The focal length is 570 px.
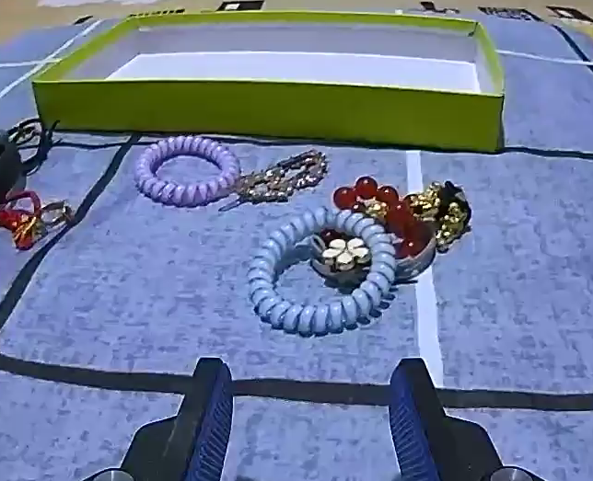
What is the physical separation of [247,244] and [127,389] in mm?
84

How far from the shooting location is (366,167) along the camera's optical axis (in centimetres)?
27.6

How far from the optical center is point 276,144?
0.977 ft

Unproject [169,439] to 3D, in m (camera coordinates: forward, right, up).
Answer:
(0.089, -0.021, -0.033)

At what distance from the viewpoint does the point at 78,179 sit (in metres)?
0.280

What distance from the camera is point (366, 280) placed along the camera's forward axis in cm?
19.4

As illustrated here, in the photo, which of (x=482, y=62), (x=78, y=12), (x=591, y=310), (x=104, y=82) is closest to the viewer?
(x=591, y=310)

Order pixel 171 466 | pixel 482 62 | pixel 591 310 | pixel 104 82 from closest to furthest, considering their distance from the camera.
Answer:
pixel 171 466
pixel 591 310
pixel 104 82
pixel 482 62

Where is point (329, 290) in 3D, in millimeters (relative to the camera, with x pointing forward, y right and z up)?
(207, 12, -18)

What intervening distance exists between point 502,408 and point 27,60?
49.6cm

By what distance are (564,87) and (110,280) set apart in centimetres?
32.5

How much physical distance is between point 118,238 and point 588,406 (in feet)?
0.632

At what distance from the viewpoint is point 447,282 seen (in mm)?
205

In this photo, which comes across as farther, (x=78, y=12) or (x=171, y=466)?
(x=78, y=12)

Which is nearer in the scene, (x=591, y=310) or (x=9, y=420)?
(x=9, y=420)

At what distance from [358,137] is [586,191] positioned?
0.122 meters

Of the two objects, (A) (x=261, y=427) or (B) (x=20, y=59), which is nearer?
(A) (x=261, y=427)

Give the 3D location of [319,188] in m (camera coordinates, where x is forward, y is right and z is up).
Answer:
(0.265, 0.011, 0.025)

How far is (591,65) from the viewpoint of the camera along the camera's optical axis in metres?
0.399

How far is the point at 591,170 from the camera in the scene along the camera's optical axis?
26.9 cm

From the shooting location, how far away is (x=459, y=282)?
0.205 metres

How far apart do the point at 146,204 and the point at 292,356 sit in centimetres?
11.5

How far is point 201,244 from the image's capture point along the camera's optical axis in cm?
23.2
